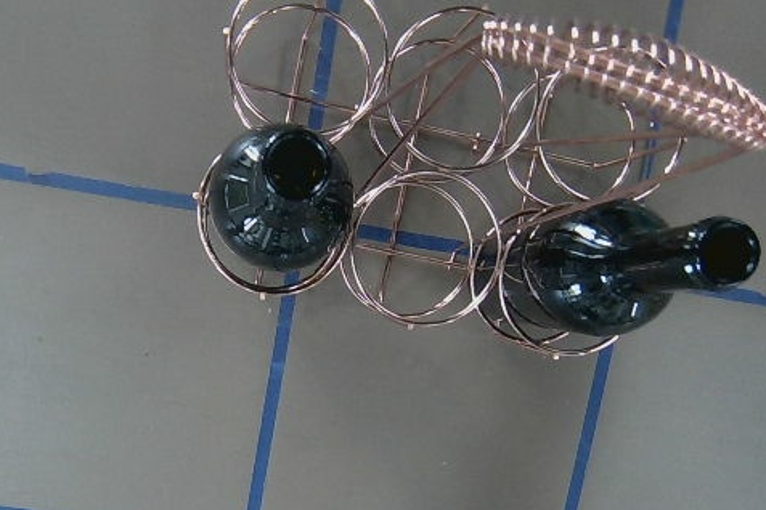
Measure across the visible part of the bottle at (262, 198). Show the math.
Real span ≈ 7.0 cm
Opposite edges: (207, 198), (352, 198)
Span in the image = 352 - 207 = 145 px
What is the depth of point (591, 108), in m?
0.523
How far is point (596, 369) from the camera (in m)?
0.551
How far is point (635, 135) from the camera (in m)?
0.534
